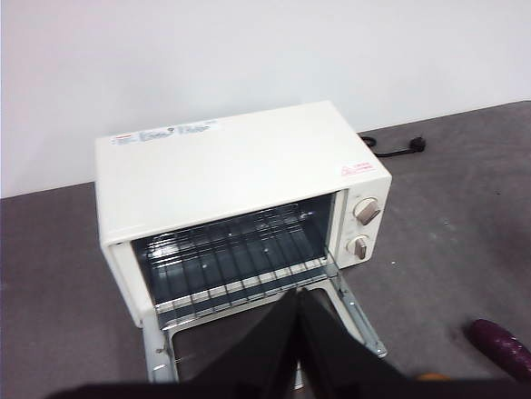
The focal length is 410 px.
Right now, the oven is 0.367 m from the gripper tips.
